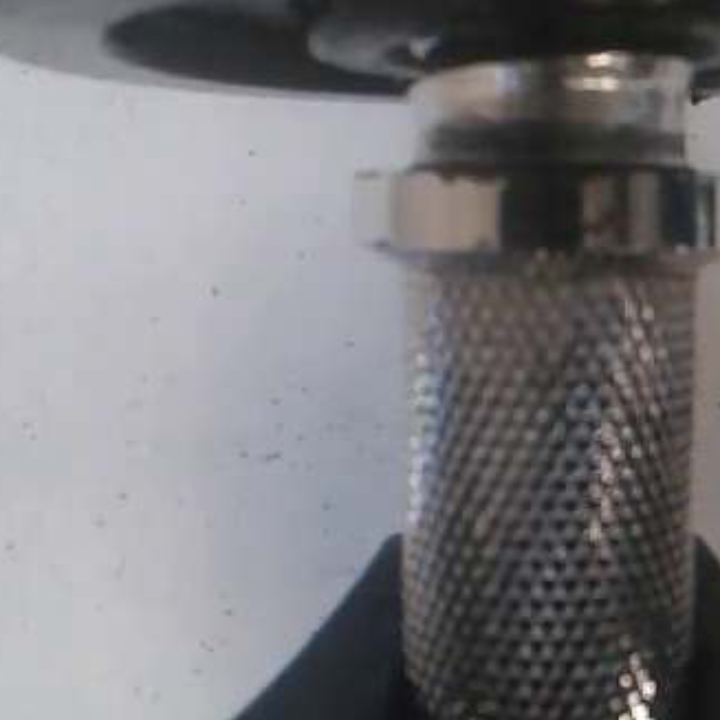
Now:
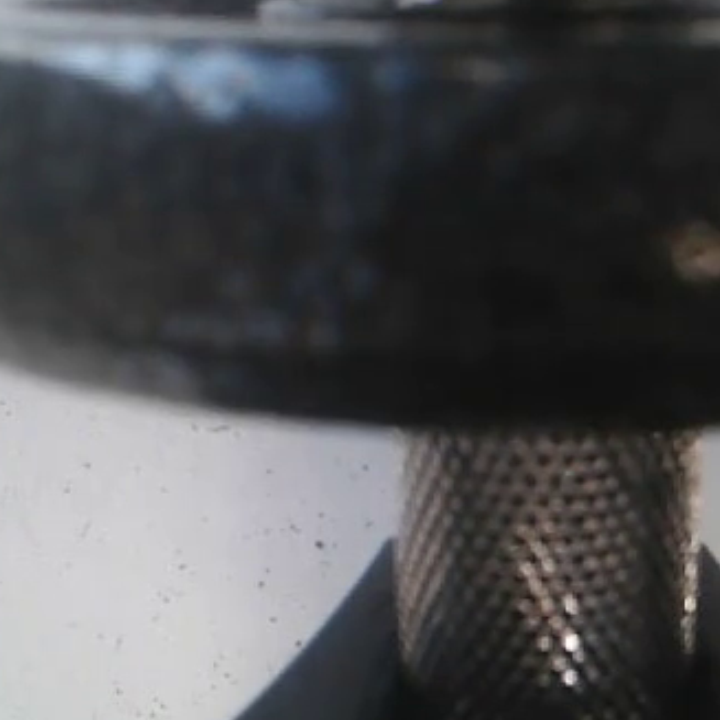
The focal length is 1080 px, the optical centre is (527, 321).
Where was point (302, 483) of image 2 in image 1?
[364, 520]
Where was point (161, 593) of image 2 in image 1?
[204, 642]
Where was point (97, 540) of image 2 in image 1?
[133, 581]
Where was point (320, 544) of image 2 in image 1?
hidden
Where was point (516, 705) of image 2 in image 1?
moved
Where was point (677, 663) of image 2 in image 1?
on the gripper
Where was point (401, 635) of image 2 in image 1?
on the gripper
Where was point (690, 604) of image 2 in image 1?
on the gripper
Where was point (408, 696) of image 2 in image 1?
on the gripper
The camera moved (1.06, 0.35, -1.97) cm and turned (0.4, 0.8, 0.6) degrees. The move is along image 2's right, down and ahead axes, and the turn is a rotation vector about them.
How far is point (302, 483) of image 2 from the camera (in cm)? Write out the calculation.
Same point in image 1: (364, 520)
Lens distortion: small
Corrected for the turn = (364, 520) rotated by (-0.4, -0.8, -0.6) degrees = (350, 530)
Shift in x = 350 − 302 = 48 px
Pixels from centre = 350 − 527 = -177 px
Depth = (focal length × move right − pixels from centre × move ahead) / shift = (1080 × 1.06 − (-177) × (-1.97)) / 48 = (1144.8 − 348.69) / 48 = 796.11 / 48 = 16.6 cm
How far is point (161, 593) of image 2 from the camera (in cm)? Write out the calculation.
Same point in image 1: (204, 642)
Lens distortion: small
Corrected for the turn = (204, 642) rotated by (-0.4, -0.8, -0.6) degrees = (190, 655)
Shift in y = 655 − 593 = 62 px
Pixels from centre = 655 − 321 = 334 px
Depth = (focal length × move down − pixels from centre × move ahead) / shift = (1080 × 0.35 − 334 × (-1.97)) / 62 = (378 − (-657.98)) / 62 = 1035.98 / 62 = 16.7 cm
